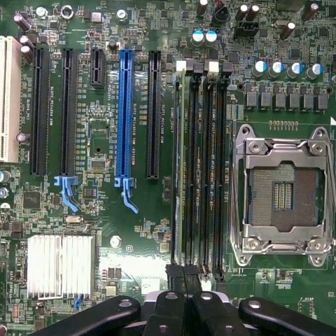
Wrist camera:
The ram seen at (176, 161) sits 8.0 in from the camera.
Relative to the camera, pixel (5, 314) sits at a depth of 7.9 in.
Measured point to point, the ram seen at (176, 161) and pixel (330, 41) are 5.9 in apart.
The photo places pixel (232, 37) at a depth of 8.2 in.
